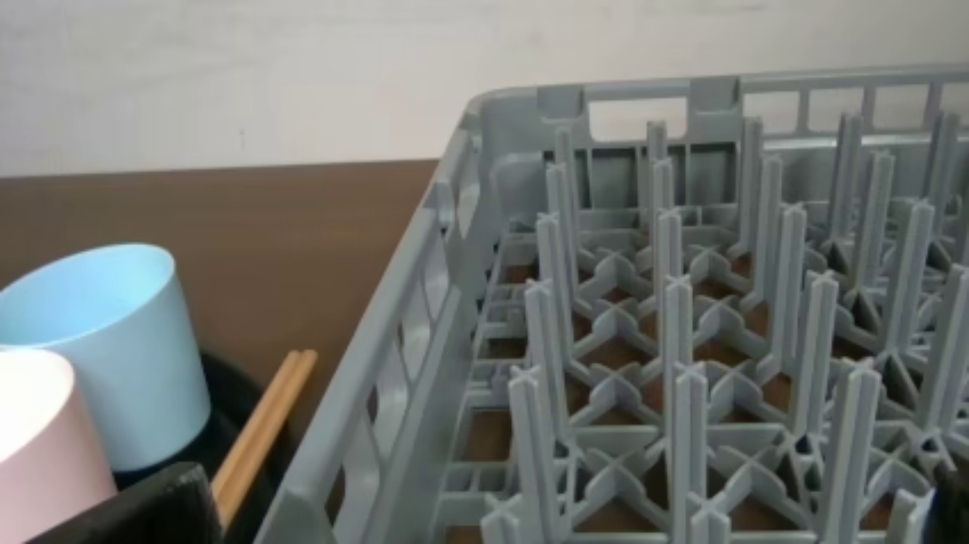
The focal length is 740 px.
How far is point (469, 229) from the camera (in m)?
0.40
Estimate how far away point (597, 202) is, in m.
0.49
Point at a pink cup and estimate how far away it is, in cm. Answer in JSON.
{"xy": [12, 485], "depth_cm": 24.0}
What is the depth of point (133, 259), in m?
0.35
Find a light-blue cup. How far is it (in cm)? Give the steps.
Position in the image: (49, 316)
Edges: (44, 266), (204, 423)
Apparent size = √((204 − 44)² + (423 − 266)²) = 224 px
True size ≈ 10.2 cm
Depth = focal length × true size ÷ apparent size = 740 × 10.2 ÷ 224 = 33.7 cm
